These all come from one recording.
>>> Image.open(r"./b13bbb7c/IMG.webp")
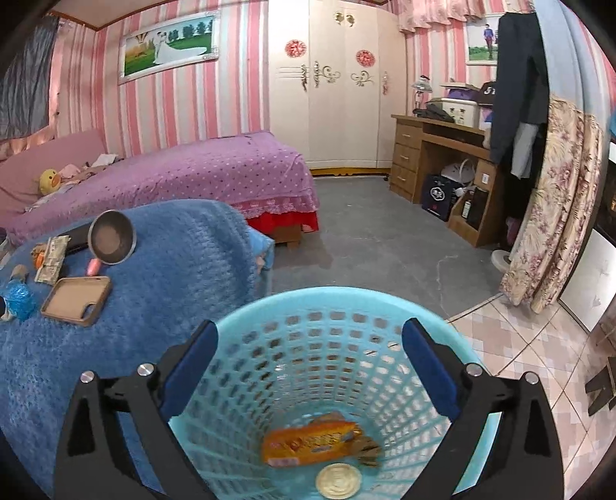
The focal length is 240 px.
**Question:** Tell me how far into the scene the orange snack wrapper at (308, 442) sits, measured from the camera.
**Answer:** 239 mm

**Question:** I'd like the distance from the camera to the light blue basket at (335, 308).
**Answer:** 234 mm

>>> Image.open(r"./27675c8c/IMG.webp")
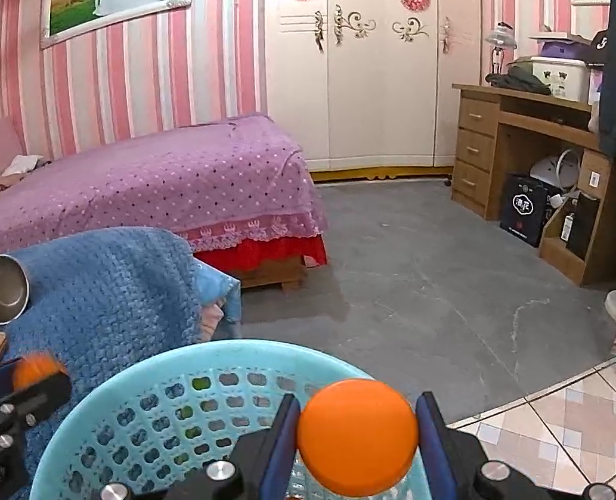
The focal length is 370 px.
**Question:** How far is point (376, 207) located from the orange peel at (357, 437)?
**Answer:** 2018 mm

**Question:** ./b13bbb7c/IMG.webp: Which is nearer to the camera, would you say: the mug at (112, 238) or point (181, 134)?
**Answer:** the mug at (112, 238)

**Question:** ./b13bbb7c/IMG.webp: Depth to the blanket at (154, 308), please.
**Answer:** 201 mm

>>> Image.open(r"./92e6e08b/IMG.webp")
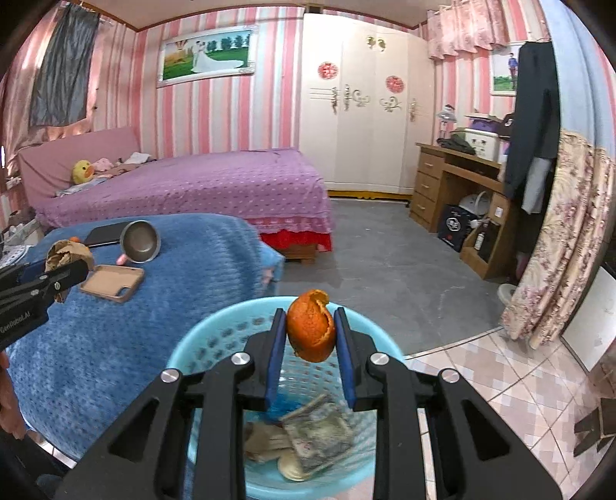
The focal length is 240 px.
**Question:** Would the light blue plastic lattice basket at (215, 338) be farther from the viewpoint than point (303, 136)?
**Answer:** no

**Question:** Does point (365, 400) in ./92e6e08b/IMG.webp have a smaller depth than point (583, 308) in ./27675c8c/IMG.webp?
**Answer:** yes

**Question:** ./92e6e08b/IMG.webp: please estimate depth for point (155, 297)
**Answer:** 289 mm

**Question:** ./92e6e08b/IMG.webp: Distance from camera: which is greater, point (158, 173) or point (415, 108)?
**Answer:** point (415, 108)

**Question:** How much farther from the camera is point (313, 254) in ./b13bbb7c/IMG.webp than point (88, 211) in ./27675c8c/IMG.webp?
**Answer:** 222 mm

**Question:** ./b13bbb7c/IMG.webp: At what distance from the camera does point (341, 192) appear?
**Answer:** 2020 mm

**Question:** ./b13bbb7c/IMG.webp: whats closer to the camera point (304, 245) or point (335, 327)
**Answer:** point (335, 327)

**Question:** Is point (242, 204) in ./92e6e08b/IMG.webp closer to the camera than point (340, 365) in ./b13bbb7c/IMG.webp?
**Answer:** no

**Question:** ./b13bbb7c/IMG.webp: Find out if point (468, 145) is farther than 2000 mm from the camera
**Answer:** no

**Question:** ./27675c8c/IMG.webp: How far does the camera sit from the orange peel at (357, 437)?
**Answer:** 94 mm

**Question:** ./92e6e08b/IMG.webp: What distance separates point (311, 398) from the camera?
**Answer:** 368 mm

